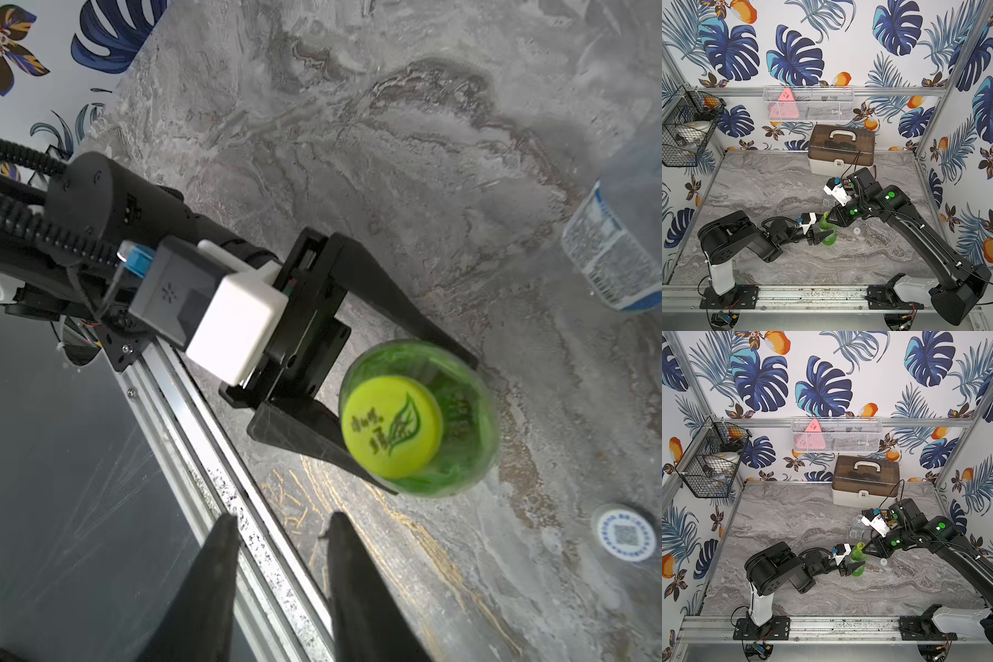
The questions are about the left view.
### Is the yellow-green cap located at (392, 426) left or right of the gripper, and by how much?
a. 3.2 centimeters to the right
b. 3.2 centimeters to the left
a

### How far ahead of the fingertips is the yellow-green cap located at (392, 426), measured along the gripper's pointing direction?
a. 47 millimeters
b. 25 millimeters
b

